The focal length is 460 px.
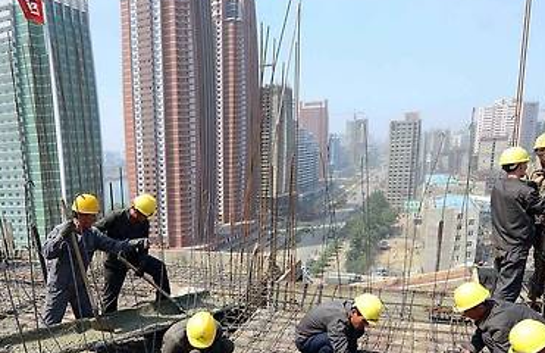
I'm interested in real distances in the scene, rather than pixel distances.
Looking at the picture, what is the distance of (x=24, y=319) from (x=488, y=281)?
571 cm

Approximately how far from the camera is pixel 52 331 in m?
4.00

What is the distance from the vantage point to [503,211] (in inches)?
201

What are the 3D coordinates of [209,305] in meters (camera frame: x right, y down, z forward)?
(-0.77, 1.56, 5.47)

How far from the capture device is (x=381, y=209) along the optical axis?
28.6 meters

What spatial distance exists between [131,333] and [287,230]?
2.76 m

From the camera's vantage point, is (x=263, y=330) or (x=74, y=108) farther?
(x=74, y=108)

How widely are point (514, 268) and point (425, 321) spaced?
1.39 m

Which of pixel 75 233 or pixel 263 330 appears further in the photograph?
pixel 263 330

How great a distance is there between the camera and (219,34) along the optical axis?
1614cm

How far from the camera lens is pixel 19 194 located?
10.1 m

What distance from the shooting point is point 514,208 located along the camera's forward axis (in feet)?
16.4

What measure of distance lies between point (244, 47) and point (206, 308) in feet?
35.4

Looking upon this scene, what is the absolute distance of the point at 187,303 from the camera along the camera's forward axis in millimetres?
5260

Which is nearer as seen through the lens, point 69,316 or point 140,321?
point 140,321

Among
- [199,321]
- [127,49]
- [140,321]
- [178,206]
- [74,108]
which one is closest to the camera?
[199,321]

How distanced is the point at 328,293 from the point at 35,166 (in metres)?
10.5

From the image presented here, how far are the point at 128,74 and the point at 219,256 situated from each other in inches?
251

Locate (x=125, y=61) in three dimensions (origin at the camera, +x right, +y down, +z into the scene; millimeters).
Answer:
(-3898, -3031, 12054)

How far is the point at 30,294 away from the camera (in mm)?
6182

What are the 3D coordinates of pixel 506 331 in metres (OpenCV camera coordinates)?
(1.81, 1.25, 3.96)

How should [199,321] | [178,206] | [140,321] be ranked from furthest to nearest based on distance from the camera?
[178,206] > [140,321] > [199,321]

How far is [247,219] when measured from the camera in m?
6.03
